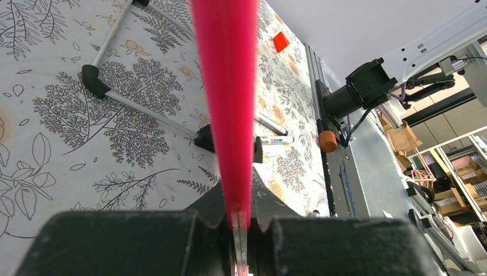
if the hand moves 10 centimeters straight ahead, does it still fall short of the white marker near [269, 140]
Yep
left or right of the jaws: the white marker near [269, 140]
For the white marker near [269, 140], it's right.
